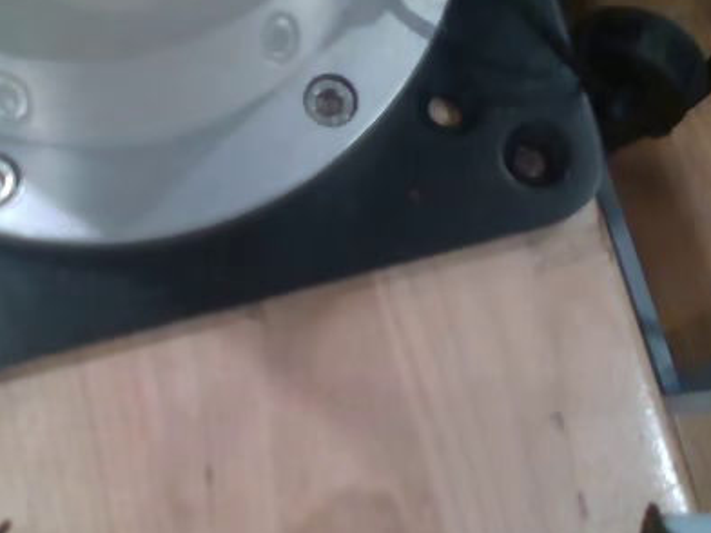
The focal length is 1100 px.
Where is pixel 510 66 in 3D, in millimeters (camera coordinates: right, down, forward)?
(27, -35, 195)

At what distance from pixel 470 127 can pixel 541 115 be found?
0.042ft

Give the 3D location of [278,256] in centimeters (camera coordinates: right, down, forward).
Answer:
(-1.2, -0.2, 16.9)

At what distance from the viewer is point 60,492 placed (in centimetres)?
18.1

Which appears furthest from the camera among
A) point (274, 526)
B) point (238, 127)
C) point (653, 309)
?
point (653, 309)

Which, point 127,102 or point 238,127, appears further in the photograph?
point 238,127

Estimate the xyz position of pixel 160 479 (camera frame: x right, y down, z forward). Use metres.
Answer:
(-0.032, 0.035, 0.183)

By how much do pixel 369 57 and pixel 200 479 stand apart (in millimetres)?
78

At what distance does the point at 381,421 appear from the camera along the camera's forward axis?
0.622 ft

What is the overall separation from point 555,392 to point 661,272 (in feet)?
2.654

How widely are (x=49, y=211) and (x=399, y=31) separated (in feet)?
0.195

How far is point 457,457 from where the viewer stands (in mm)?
190

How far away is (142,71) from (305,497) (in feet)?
0.319

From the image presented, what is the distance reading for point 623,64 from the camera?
196 mm

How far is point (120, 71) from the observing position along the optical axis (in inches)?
4.26

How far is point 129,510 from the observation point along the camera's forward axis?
18.2cm

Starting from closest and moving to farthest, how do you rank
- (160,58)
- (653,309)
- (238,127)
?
(160,58), (238,127), (653,309)

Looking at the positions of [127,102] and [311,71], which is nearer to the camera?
[127,102]

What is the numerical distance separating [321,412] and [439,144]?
51 millimetres

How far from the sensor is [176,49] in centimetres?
10.7

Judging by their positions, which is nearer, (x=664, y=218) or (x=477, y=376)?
(x=477, y=376)

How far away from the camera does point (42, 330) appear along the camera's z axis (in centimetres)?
17.9

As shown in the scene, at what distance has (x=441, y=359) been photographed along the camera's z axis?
0.631 feet
